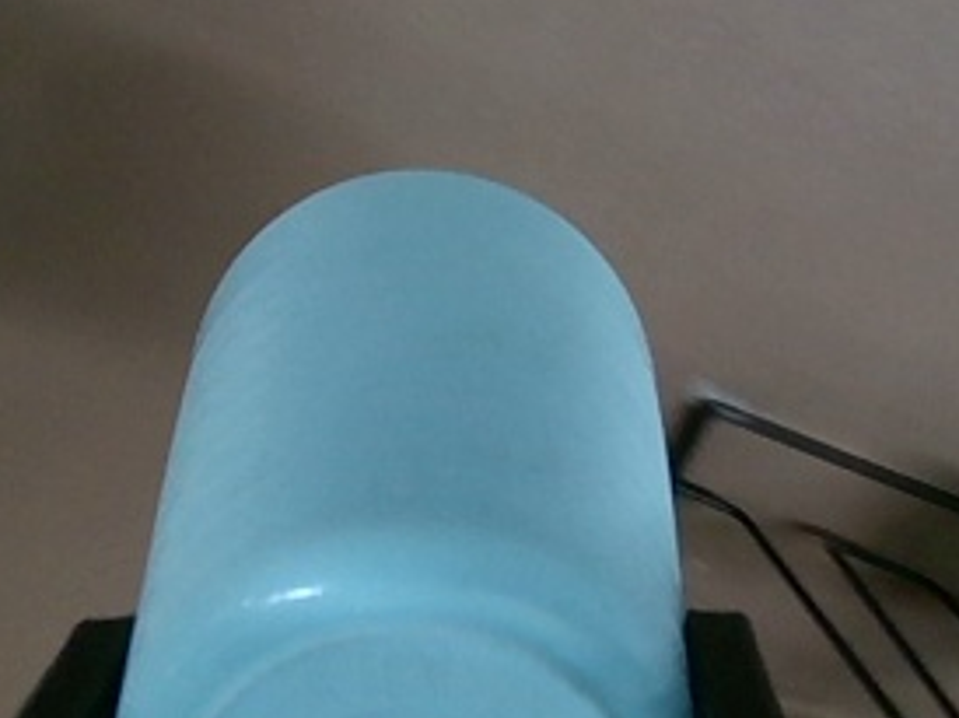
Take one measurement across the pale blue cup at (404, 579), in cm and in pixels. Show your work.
Real span ≈ 5.5 cm
Edge pixels: (148, 579), (677, 579)
Span in pixels = 677 - 148 = 529 px
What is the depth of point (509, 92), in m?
0.390
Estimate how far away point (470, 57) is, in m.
0.386
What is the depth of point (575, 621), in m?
0.128
